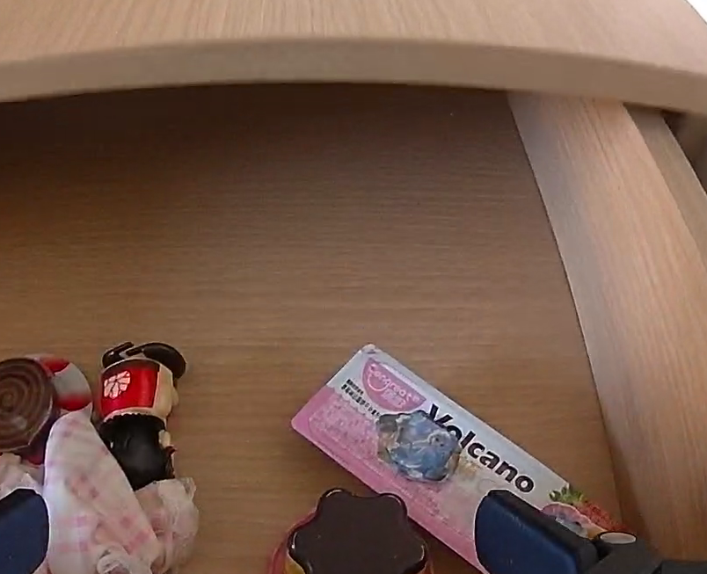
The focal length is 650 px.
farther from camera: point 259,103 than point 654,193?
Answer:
Yes.
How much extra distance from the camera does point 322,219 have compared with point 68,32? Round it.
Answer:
12 centimeters.
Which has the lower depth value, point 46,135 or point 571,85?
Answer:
Point 571,85.
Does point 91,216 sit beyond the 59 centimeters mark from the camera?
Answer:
No.
